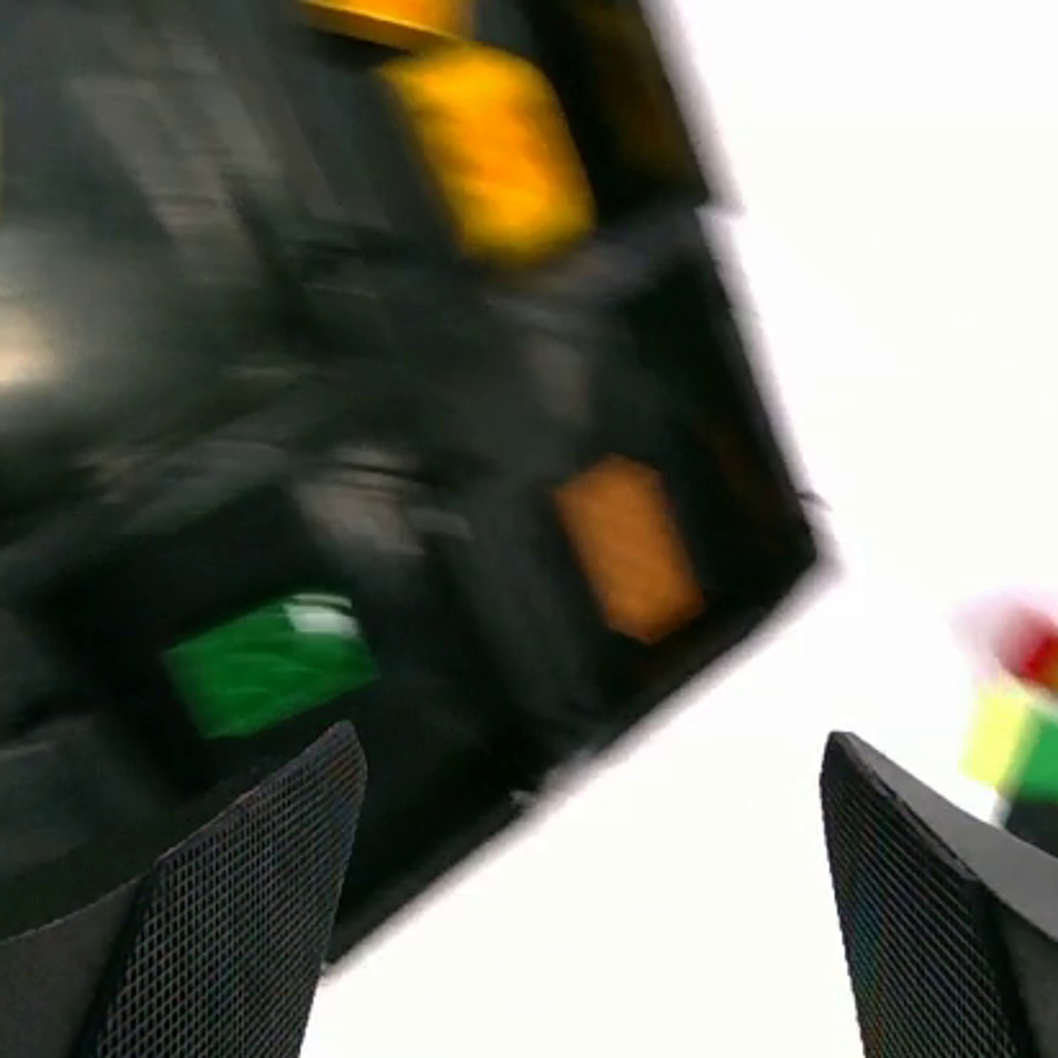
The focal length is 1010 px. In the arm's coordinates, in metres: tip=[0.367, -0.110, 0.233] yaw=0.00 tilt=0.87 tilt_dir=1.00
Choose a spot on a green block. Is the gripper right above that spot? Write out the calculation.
Green block: pixel (288, 656)
Spot straight below the gripper: (250, 571)
Error right in the image ~ 0.006 m
Error up in the image ~ -0.025 m
Image right, in the arm's axes = (cos(yaw), sin(yaw)) = (cos(0.00), sin(0.00)) = (1.000, 0.000)
Image up, in the arm's axes = (-sin(yaw), cos(yaw)) = (0.000, 1.000)
Move = error right * image right + error up * image up = 0.006 * (1.000, 0.000) + (-0.025) * (0.000, 1.000) = (0.006, -0.025) m
New position = tip + move = (0.367, -0.110) + (0.006, -0.025) = (0.373, -0.135) m
Distance to move = sqrt(0.006**2 + (-0.025)**2) = 0.026 m
Lined up (within 0.02 m)? 0.026 >= 0.02, so no
